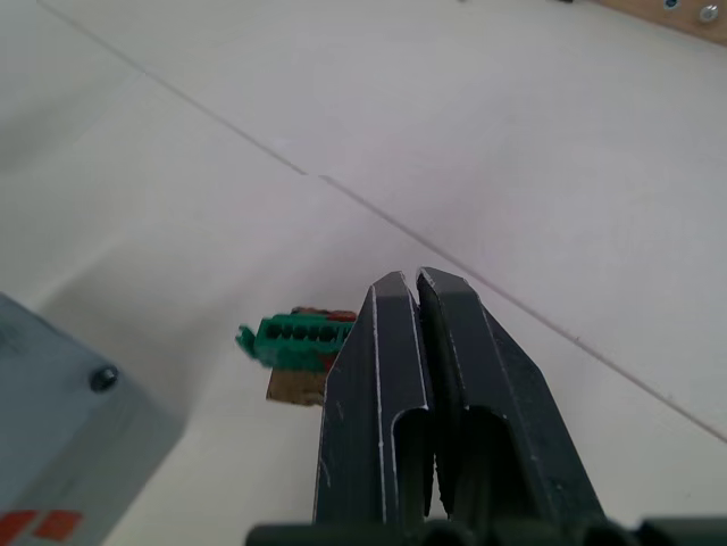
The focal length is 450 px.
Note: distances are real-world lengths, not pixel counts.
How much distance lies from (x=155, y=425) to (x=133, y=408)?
1.9 cm

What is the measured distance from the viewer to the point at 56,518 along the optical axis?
0.123m

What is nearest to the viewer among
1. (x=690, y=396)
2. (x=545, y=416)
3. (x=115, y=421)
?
(x=545, y=416)

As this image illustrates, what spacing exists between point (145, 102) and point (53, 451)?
24.7 centimetres

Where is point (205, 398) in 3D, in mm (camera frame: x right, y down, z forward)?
(-60, 51, 174)

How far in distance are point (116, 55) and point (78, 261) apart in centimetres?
20.6

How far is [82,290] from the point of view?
0.673ft

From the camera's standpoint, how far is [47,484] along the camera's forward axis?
11.5 cm

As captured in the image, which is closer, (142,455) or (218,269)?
(142,455)

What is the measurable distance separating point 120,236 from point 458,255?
17.3 centimetres

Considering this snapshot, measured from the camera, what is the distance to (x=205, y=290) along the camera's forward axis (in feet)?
0.683

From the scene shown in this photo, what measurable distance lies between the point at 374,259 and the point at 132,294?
4.55 inches

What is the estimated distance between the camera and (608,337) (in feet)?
0.660

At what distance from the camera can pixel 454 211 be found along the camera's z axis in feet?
0.817

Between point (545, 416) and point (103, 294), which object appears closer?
point (545, 416)

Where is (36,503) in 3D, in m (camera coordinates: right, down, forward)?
(-0.083, 0.060, 0.114)

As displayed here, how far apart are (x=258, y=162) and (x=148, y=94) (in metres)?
0.103

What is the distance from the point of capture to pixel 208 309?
201 millimetres

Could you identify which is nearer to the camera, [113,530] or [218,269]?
[113,530]

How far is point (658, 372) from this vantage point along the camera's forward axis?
0.627 feet

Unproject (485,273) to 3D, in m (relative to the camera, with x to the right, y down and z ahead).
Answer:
(0.063, 0.002, 0.222)

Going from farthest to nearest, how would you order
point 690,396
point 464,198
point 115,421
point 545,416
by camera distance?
point 464,198 > point 690,396 > point 115,421 > point 545,416

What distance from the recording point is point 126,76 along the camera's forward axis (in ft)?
1.031
